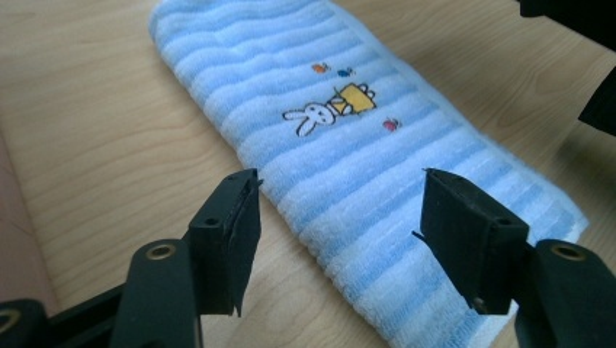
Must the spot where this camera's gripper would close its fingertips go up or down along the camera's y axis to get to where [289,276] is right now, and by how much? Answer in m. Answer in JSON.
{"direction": "down", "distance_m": 0.039}

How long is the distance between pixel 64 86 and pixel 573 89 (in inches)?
14.32

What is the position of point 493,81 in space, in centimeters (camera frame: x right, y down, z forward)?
(14.2, -7.1, 24.1)

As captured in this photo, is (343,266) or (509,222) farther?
(343,266)

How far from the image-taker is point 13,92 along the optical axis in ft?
0.62

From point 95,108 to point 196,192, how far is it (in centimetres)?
8.9

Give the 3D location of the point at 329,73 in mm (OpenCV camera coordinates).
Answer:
(13, -64, 200)

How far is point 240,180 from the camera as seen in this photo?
0.305 ft

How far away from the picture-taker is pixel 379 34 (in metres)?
0.26

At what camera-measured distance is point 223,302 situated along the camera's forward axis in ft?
0.24

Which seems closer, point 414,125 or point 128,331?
point 128,331

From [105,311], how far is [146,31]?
9.14 inches

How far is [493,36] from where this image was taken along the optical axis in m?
0.28

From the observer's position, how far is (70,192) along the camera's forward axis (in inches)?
6.18

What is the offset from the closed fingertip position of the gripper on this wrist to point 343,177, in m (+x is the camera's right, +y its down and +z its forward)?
(0.008, -0.006, 0.044)

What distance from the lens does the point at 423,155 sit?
17.4cm

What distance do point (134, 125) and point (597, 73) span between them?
356 mm

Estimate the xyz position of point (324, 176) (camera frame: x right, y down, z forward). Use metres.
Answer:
(0.008, 0.001, 0.156)

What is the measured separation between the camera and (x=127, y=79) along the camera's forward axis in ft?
0.67

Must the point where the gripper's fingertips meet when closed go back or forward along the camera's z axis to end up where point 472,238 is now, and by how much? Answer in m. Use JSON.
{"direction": "back", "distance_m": 0.038}

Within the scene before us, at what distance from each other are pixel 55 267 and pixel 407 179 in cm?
16.9

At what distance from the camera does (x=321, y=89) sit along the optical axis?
0.19 m

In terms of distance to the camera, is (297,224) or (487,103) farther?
(487,103)

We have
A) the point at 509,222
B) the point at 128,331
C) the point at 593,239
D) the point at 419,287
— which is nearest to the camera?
the point at 128,331

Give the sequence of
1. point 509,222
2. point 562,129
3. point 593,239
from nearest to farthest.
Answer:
1. point 509,222
2. point 593,239
3. point 562,129

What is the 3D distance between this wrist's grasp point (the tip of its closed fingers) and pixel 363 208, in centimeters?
4.1

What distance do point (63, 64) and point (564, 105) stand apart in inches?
13.96
